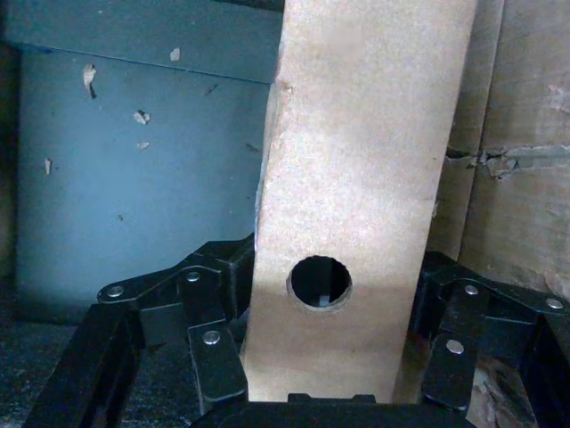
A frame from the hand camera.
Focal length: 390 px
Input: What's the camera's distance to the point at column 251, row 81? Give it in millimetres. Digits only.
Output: 212
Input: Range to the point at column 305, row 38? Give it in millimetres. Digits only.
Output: 111
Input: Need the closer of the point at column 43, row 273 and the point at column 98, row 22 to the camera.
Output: point at column 98, row 22
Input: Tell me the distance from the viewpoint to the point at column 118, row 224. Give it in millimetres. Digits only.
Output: 227
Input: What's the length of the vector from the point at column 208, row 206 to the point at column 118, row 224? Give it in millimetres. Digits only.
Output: 54
